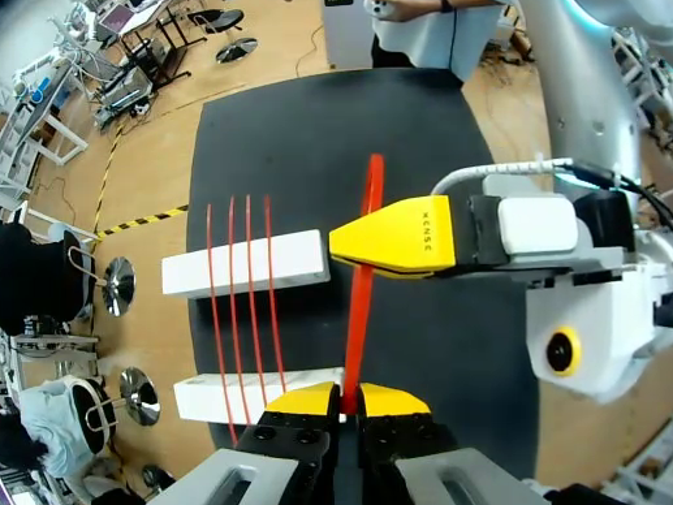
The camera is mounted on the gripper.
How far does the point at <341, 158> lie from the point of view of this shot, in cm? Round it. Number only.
55
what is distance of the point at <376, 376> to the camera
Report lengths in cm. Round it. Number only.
45
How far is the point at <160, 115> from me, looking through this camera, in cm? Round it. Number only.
168
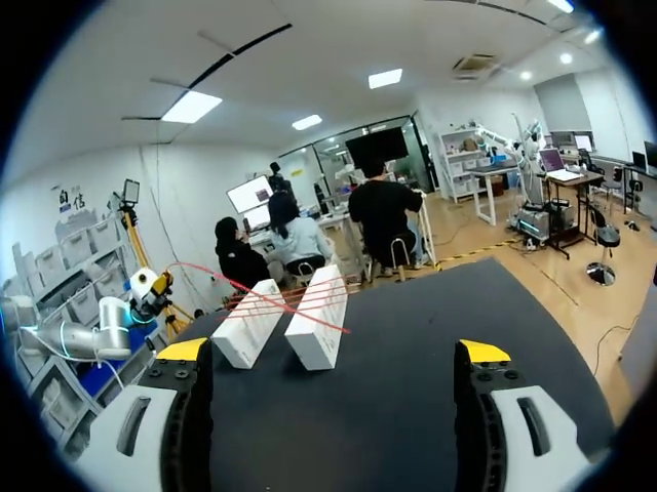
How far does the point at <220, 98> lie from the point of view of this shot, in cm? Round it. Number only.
191
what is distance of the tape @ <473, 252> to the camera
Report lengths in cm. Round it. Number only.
202
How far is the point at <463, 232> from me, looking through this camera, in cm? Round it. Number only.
258
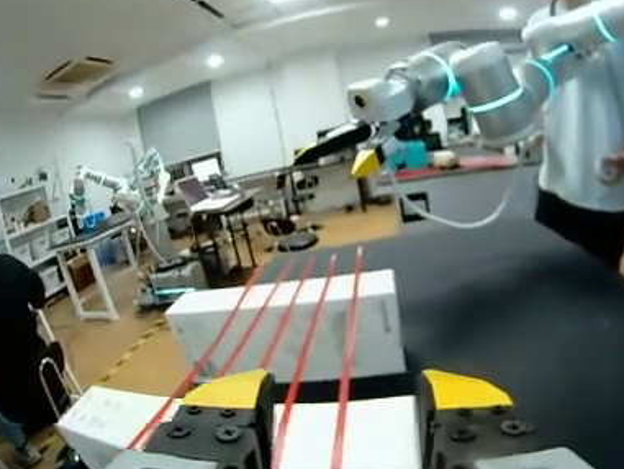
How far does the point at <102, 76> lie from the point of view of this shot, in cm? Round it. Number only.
353
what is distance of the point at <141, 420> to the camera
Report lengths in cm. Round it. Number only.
21
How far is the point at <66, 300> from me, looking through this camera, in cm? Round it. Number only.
353
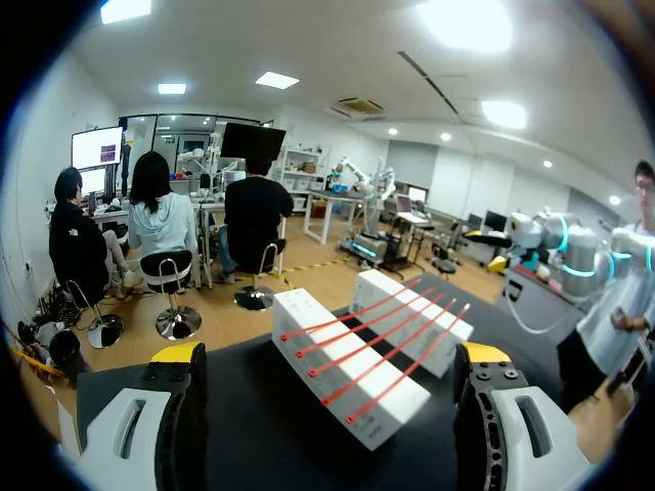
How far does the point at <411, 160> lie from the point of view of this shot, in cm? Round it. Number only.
540
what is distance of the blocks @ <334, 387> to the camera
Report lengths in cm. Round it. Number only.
25
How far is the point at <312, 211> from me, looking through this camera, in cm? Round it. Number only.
489
